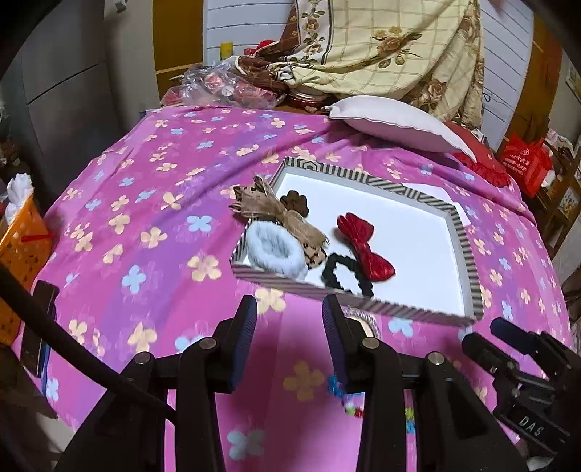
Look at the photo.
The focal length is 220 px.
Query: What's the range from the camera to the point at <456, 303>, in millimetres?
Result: The point at <456, 303> sits about 252 millimetres away.
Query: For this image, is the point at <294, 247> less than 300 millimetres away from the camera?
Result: yes
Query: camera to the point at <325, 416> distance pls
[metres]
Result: About 0.170 metres from the camera.
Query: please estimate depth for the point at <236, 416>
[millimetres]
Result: I'd estimate 164 millimetres.
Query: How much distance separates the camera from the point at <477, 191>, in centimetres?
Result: Roughly 45.0 centimetres from the viewpoint.
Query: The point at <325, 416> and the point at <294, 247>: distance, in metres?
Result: roughly 0.180 metres
